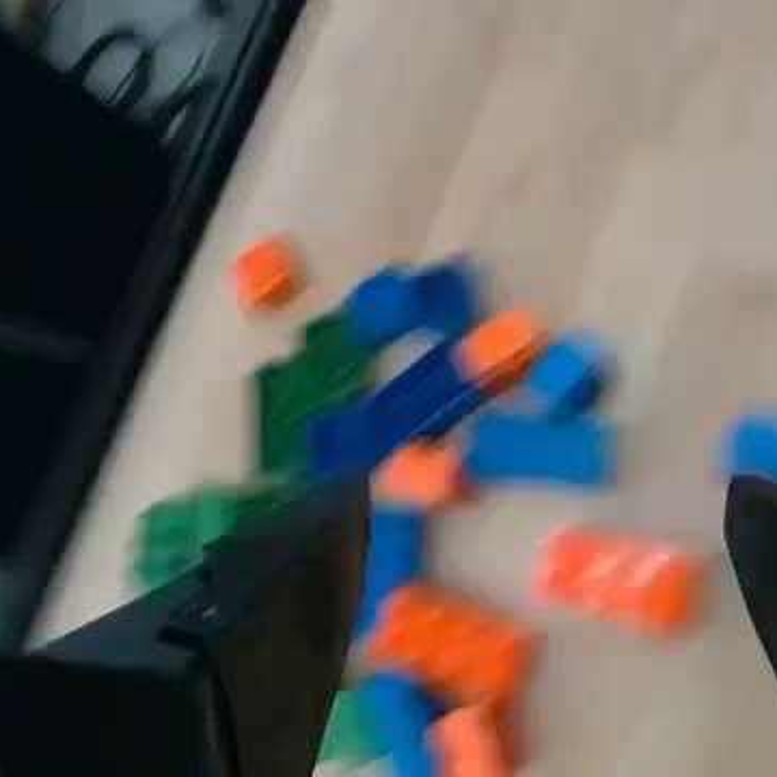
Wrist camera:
When the blue block near [534, 450] and the orange brick near [266, 268] are compared, the object farther from the robot's fingertips is the orange brick.
Looking at the image, the orange brick near [266, 268] is positioned relative to the orange block near [443, 639] in this vertical direction: up.
The correct sideways move for the gripper to line up with the orange block near [443, 639] is to the left.
